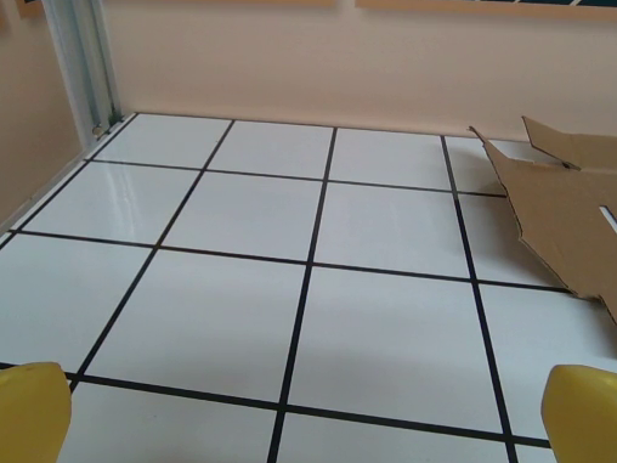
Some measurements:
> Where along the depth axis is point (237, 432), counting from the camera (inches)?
8.3 inches
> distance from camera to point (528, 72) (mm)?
439 millimetres
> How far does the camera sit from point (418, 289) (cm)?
28.4 centimetres
